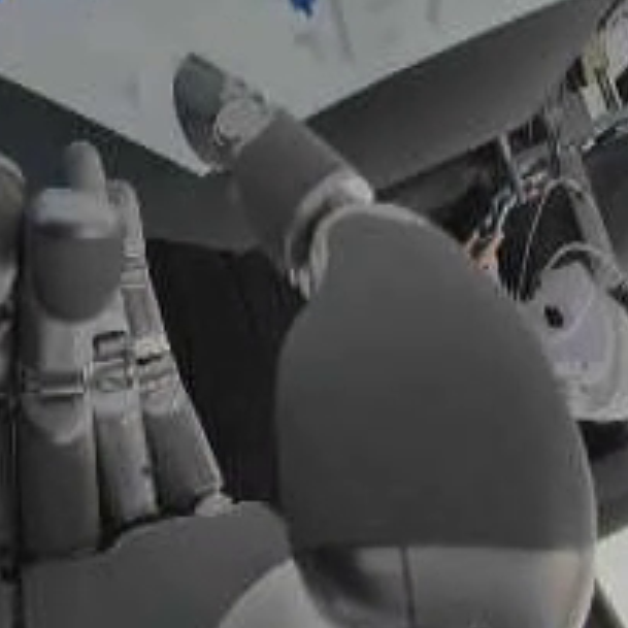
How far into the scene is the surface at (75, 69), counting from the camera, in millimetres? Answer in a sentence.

The depth of the surface at (75, 69) is 178mm.

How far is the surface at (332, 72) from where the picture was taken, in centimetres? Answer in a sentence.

The depth of the surface at (332, 72) is 29.7cm.

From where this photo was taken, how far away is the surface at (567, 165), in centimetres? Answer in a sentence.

Relative to the camera, the surface at (567, 165) sits at a depth of 125.1cm.

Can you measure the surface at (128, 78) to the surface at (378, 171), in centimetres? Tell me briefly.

Straight-line distance, the surface at (128, 78) to the surface at (378, 171): 50.6cm.

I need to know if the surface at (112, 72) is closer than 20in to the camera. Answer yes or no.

yes

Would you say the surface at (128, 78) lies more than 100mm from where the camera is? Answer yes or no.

yes

